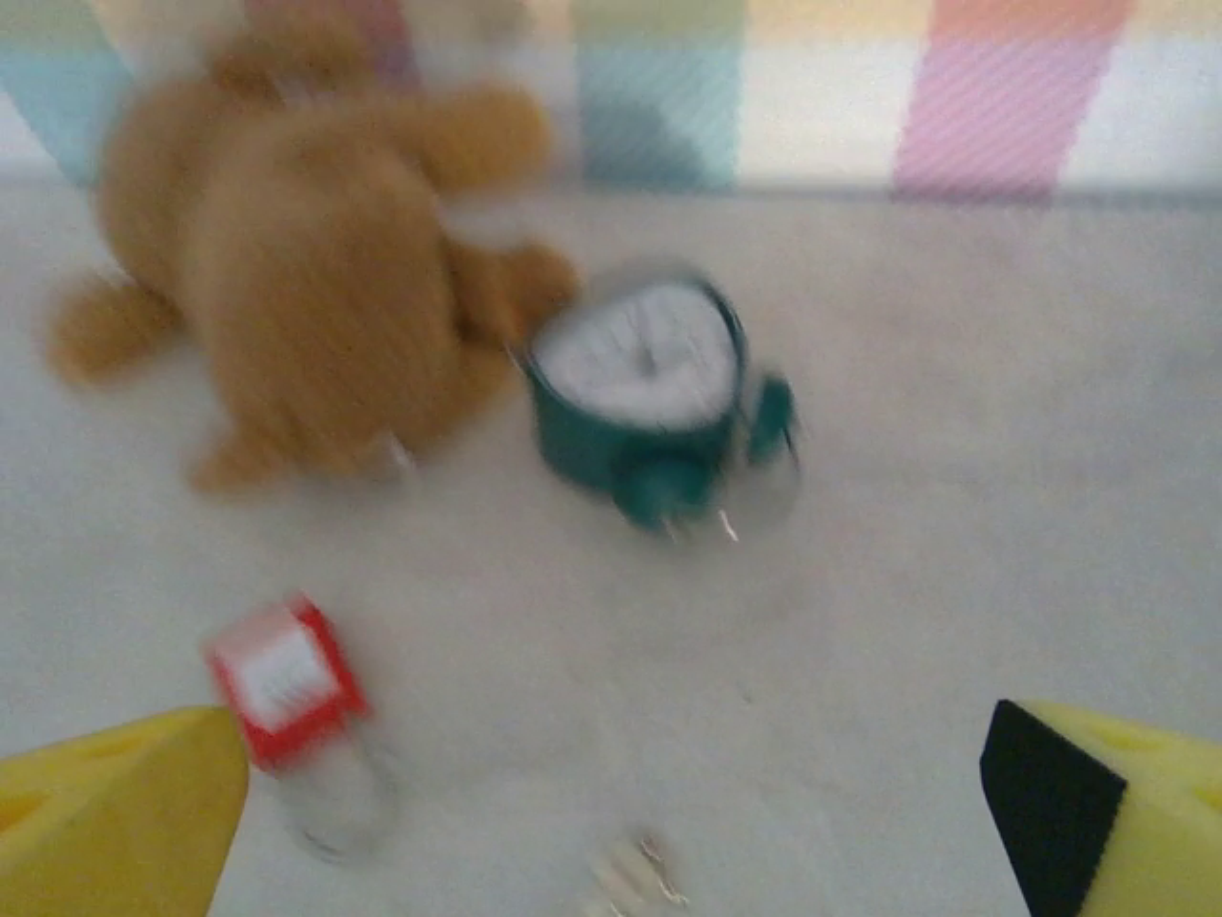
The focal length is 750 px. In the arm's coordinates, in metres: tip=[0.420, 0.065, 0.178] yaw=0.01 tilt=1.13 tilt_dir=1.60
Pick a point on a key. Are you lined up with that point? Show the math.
Key: pixel (638, 875)
Spot straight below the gripper: below the image
Error right in the image ~ 0.000 m
Error up in the image ~ 0.012 m
Image right, in the arm's axes = (cos(yaw), sin(yaw)) = (cos(0.01), sin(0.01)) = (1.000, 0.010)
Image up, in the arm's axes = (-sin(yaw), cos(yaw)) = (-0.010, 1.000)
Move = error right * image right + error up * image up = 0.000 * (1.000, 0.010) + 0.012 * (-0.010, 1.000) = (0.000, 0.012) m
Goal = tip + move = (0.420, 0.065) + (0.000, 0.012) = (0.420, 0.077) m
Distance to move = sqrt(0.000**2 + 0.012**2) = 0.012 m
Lined up (within 0.02 m)? 0.012 < 0.02, so yes
